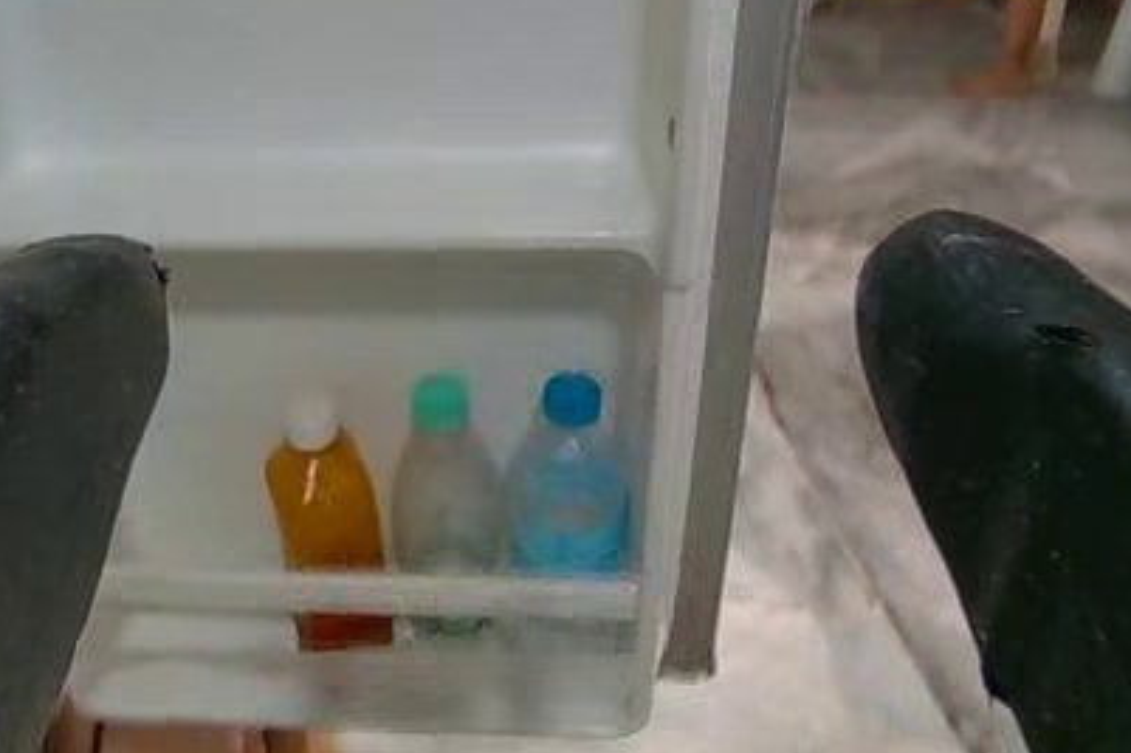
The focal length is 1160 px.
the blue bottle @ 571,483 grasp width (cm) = 5.9
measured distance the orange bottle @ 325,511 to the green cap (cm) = 9.5
